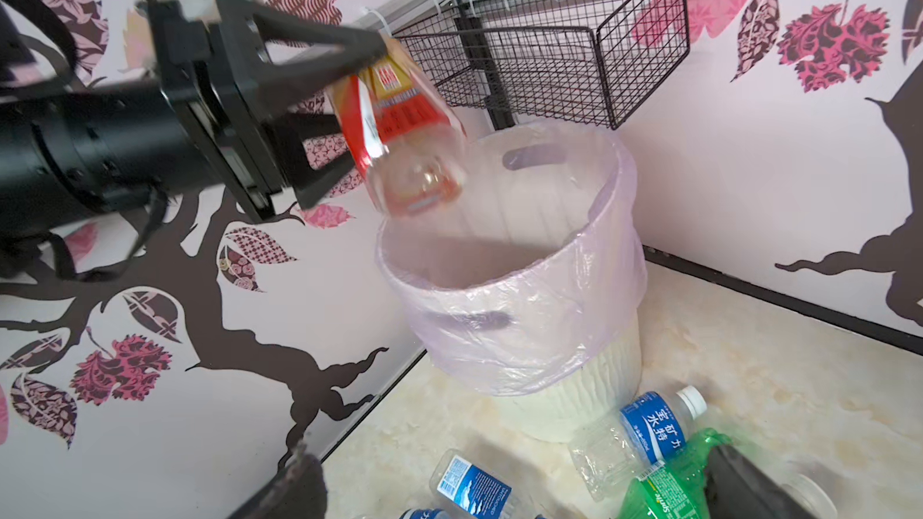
Relative to the gripper, is the green bottle at 668,490 on the right or the left in this photo?
Answer:
Right
To get to the bin at 516,301, must the green bottle at 668,490 move right or left in the picture?
Answer:
Left
In image coordinates, must the bin at 516,301 move up or down to reach the green bottle at 668,490?
Answer:
Down
